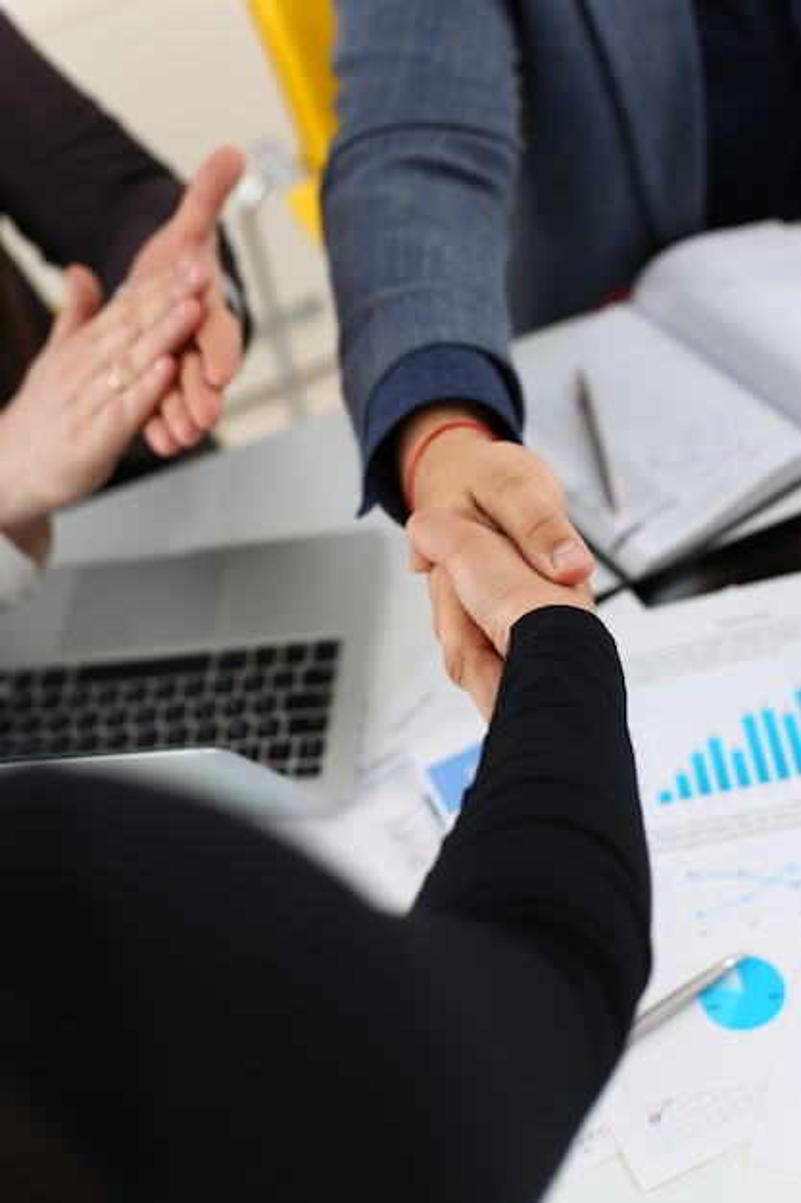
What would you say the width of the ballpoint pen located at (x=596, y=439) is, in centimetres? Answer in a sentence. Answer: The true width of the ballpoint pen located at (x=596, y=439) is 0.9 centimetres.
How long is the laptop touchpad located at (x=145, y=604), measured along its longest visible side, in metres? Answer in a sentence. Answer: The length of the laptop touchpad located at (x=145, y=604) is about 0.109 metres.
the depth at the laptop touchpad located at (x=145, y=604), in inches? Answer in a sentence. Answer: The laptop touchpad located at (x=145, y=604) is at a depth of 47.6 inches.
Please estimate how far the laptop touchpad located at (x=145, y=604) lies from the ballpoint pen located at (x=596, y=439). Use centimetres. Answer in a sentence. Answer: The Euclidean distance from the laptop touchpad located at (x=145, y=604) to the ballpoint pen located at (x=596, y=439) measures 32.0 centimetres.
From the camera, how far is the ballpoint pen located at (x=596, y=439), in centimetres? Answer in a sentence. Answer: The ballpoint pen located at (x=596, y=439) sits 115.7 centimetres from the camera.
